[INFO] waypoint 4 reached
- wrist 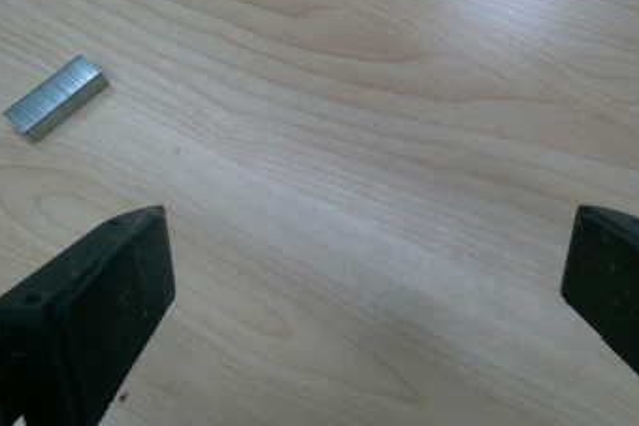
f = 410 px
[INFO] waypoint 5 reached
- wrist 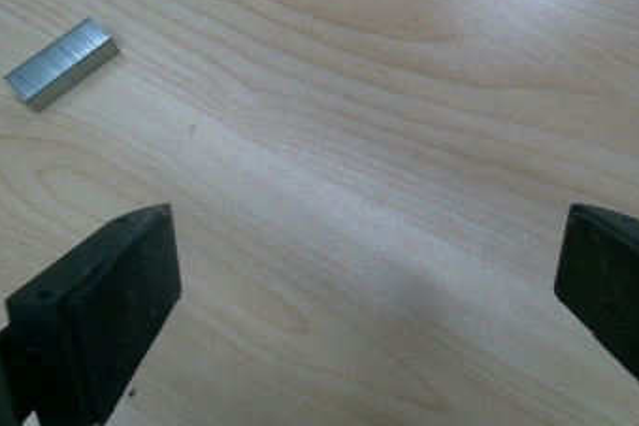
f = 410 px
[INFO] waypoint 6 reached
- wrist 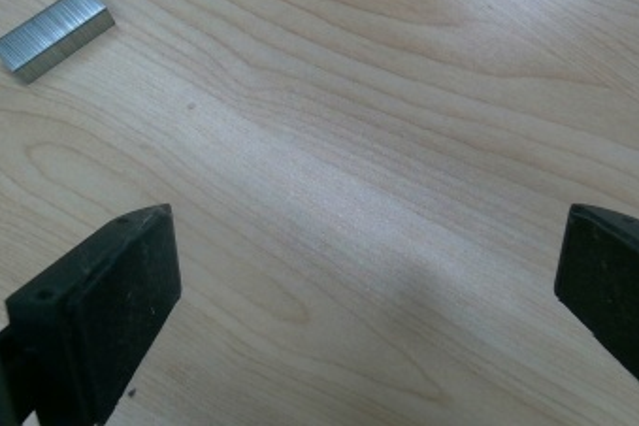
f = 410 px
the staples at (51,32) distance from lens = 132 millimetres
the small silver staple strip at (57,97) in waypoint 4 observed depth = 154 millimetres
